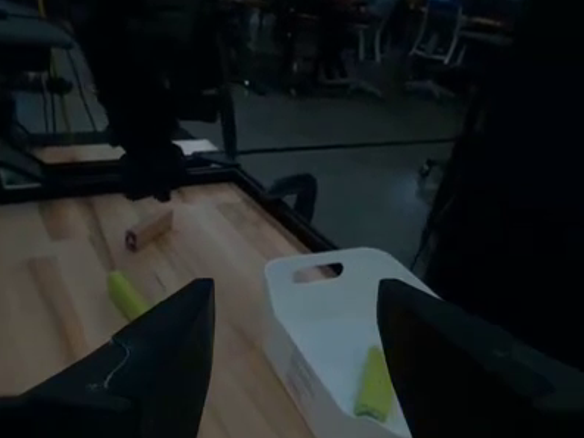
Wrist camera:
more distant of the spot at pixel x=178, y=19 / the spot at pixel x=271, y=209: the spot at pixel x=271, y=209
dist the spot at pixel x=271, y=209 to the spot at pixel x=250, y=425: 35.0 cm
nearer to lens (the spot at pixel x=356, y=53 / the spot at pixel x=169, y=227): the spot at pixel x=169, y=227
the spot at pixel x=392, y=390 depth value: 40.6 cm
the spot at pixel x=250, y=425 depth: 36.4 cm
